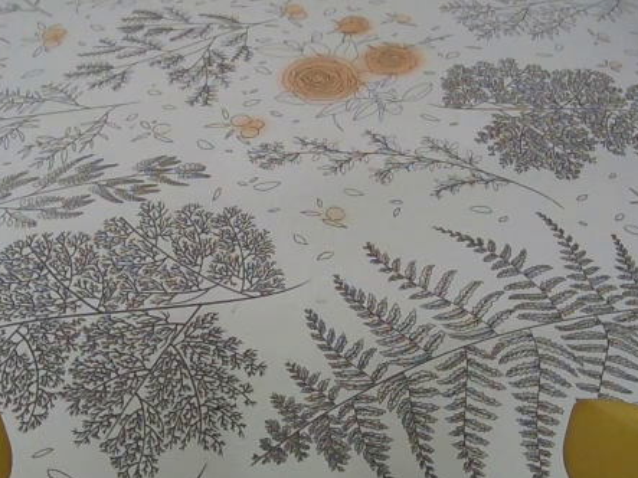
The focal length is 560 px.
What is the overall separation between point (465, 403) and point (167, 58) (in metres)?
0.226

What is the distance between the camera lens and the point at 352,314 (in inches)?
7.75

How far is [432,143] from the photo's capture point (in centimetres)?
25.6

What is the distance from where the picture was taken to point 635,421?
0.083 meters

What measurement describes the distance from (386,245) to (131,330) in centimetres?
9.8

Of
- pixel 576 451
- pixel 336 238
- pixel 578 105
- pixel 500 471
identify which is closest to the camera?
pixel 576 451

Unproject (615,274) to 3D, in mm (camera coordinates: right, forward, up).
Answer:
(109, 213, -13)

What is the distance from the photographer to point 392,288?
205mm

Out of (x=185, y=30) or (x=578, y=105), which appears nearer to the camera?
(x=578, y=105)

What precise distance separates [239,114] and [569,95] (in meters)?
0.163

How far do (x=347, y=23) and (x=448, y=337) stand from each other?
20.5 cm

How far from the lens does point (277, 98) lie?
0.274 metres

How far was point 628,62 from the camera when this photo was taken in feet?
0.999

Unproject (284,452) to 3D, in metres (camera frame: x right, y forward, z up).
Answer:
(-0.010, 0.166, -0.062)

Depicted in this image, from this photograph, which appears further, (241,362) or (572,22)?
(572,22)

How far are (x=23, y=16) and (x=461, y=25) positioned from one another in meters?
0.258

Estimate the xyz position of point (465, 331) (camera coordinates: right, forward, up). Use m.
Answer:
(0.049, 0.195, -0.031)

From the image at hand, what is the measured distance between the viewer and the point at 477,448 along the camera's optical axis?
17.0 centimetres

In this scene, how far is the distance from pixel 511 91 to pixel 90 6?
248 mm

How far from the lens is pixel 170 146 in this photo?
24.8 cm

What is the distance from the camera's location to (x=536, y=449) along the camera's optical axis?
0.559 ft

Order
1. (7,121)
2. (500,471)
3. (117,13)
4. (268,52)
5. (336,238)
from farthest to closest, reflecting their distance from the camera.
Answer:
1. (117,13)
2. (268,52)
3. (7,121)
4. (336,238)
5. (500,471)

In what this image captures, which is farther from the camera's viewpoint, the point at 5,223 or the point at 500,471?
the point at 5,223
